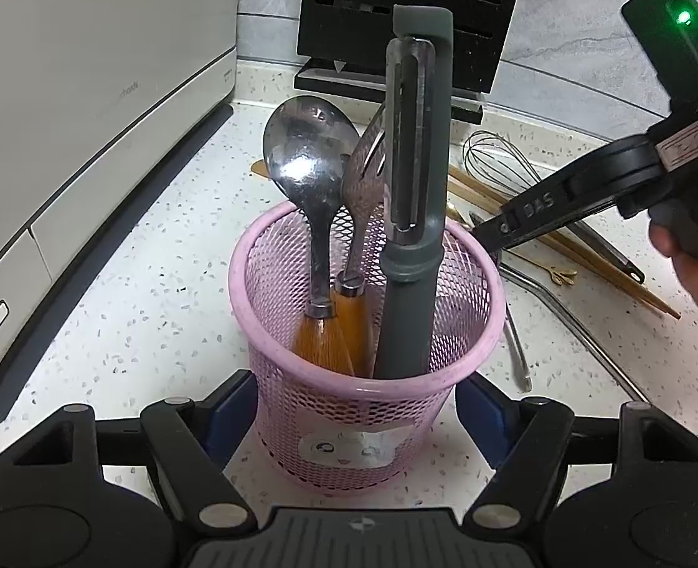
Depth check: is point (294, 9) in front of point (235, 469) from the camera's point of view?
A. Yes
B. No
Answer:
B
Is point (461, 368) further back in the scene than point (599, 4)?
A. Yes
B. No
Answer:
B
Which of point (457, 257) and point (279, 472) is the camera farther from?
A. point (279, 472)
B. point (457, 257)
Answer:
A
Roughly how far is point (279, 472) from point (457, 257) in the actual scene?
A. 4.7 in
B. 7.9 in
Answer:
A
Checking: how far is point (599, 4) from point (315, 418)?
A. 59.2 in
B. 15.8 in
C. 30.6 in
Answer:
B
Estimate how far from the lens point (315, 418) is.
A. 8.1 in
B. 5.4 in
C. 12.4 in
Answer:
B
